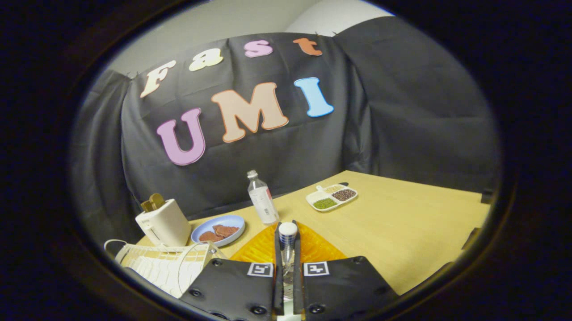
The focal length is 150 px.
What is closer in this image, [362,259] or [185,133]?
[362,259]

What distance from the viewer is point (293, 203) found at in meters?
0.566

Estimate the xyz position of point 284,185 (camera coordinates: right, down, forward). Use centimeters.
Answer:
(-2.9, 12.2, 82.8)

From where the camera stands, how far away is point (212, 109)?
660 millimetres

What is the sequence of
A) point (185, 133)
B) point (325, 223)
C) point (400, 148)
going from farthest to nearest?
point (400, 148) > point (185, 133) > point (325, 223)

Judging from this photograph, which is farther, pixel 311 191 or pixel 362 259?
pixel 311 191

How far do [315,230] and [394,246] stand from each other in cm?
21.5

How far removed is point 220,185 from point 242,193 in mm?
134

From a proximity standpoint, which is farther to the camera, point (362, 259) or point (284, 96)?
point (284, 96)

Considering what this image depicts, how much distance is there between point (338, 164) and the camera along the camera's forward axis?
32.54 inches

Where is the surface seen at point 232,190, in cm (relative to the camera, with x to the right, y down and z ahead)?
(-31.5, 15.2, 75.3)

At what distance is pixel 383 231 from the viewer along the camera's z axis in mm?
256

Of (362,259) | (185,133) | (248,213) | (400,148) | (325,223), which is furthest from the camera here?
(400,148)

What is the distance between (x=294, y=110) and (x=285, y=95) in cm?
12.1

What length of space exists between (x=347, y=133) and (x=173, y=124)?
105.1cm

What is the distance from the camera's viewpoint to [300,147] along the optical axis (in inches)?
32.09

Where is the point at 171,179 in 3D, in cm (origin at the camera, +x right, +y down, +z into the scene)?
(-69.1, 8.3, 64.7)

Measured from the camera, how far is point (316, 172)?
0.826 meters

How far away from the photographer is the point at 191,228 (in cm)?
47.1

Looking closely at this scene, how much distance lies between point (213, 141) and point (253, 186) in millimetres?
462

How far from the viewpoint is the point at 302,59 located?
0.737 metres

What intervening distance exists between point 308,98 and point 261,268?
90.8 cm

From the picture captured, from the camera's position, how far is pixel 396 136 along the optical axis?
0.729 m
